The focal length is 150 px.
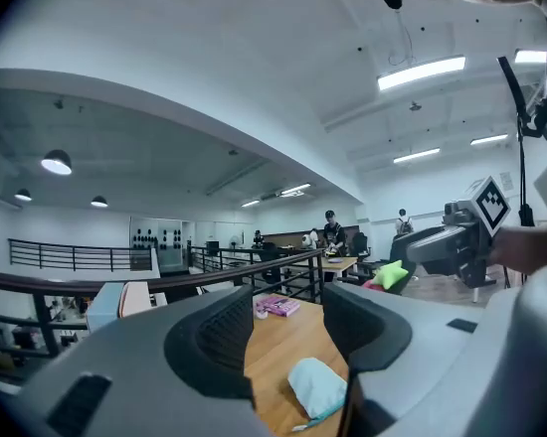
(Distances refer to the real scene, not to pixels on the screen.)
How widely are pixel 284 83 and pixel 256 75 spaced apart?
0.69 meters

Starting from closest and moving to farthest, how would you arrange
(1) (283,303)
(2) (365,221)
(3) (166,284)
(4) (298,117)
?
(3) (166,284)
(1) (283,303)
(4) (298,117)
(2) (365,221)

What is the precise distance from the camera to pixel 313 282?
1848mm

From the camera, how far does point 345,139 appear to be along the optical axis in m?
3.11

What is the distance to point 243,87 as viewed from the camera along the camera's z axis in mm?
1255

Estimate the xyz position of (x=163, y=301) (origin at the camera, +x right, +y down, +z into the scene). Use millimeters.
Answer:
(-2439, 1840, 2721)

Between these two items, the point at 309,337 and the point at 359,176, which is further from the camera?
the point at 359,176

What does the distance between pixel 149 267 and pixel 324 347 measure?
5.95 m

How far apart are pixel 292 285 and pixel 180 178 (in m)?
4.61

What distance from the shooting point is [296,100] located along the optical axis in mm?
2084

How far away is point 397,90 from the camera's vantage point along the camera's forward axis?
1.54 metres

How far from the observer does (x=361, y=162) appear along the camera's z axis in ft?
12.60

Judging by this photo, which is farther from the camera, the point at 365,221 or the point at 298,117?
the point at 365,221

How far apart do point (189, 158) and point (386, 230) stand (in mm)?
6022

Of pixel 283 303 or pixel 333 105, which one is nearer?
pixel 283 303

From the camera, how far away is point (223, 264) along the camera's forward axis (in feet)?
12.51

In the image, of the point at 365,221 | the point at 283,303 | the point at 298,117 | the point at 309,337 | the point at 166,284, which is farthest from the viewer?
the point at 365,221

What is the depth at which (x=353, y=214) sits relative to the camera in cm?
473.6

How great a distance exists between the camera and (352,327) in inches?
2.36

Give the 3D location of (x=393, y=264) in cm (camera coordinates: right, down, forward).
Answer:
(107.6, 43.5, 109.9)

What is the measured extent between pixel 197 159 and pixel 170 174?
1326mm

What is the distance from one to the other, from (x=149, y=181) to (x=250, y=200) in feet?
12.43

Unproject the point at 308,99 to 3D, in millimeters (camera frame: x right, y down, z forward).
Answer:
(603, -2135, 2198)
